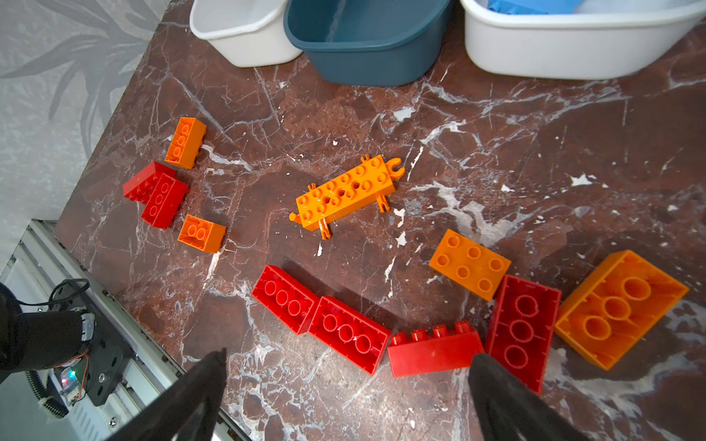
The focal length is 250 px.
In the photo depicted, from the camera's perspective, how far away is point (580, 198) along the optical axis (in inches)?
7.47

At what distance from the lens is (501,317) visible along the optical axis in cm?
17.5

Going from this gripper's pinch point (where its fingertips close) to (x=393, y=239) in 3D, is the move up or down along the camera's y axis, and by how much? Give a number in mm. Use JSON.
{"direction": "up", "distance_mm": 35}

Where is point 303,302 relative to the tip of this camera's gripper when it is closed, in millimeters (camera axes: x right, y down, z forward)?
(-35, 19, 135)

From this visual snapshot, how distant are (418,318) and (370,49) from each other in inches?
8.54

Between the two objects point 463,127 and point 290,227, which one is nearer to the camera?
point 463,127

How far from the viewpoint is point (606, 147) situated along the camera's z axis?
19.1 cm

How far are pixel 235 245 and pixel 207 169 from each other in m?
0.120

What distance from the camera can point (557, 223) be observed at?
0.627ft

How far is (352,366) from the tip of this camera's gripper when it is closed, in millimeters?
143

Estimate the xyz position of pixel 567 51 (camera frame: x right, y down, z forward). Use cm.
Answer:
(16.3, -11.6, 18.1)

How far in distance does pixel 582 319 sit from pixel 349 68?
266 millimetres

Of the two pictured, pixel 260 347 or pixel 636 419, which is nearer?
pixel 636 419

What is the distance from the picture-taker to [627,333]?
150mm

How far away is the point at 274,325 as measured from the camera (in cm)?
25.5

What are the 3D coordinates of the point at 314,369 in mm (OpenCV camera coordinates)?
(-27, 128, 231)

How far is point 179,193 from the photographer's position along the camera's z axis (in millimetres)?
338

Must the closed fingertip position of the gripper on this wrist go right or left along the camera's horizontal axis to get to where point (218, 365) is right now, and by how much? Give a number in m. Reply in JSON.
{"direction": "left", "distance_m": 0.043}

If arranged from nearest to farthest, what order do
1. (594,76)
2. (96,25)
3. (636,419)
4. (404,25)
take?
(636,419) → (594,76) → (404,25) → (96,25)

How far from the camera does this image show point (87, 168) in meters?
0.463

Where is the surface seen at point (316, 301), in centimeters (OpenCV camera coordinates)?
(-2.4, 6.7, 22.3)

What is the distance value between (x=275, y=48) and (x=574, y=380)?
40.7 centimetres

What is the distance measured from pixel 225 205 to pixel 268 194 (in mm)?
65

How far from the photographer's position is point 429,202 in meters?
0.229

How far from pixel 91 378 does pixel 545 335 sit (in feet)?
1.613

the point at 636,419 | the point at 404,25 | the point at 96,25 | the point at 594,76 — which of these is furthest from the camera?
the point at 96,25

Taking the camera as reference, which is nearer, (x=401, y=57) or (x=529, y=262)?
(x=529, y=262)
